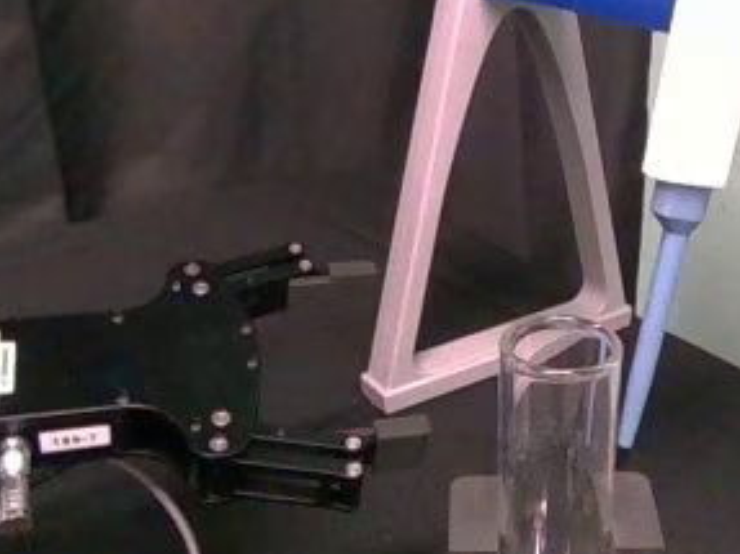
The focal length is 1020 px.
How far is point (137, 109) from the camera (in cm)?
76.2
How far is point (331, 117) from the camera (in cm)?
84.5
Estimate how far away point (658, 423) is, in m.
0.50
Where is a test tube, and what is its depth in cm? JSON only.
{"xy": [558, 372], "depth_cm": 13.6}
